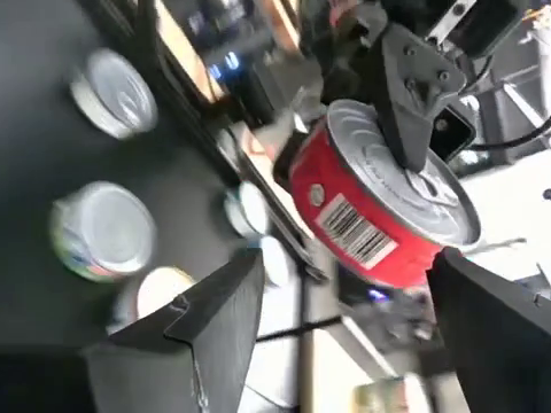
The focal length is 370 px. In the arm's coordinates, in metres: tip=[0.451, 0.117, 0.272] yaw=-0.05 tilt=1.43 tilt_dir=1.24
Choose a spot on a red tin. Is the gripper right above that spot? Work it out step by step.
Red tin: at (383, 196)
Where the gripper would land: left of the picture
Offset right in the picture ≈ 0.005 m
Offset up in the picture ≈ 0.033 m
Picture right, in the arm's axes = (cos(yaw), sin(yaw)) = (cos(-0.05), sin(-0.05)) = (0.999, -0.050)
Picture up, in the arm's axes = (-sin(yaw), cos(yaw)) = (0.050, 0.999)
Move = offset right × picture right + offset up × picture up = 0.005 × (0.999, -0.050) + 0.033 × (0.050, 0.999) = (0.007, 0.033) m
Goal = tip + move = (0.451, 0.117) + (0.007, 0.033) = (0.458, 0.150) m
Length of the move = √(0.007² + 0.033²) = 0.034 m
Lined up (within 0.02 m)? 0.034 ≥ 0.02, so no
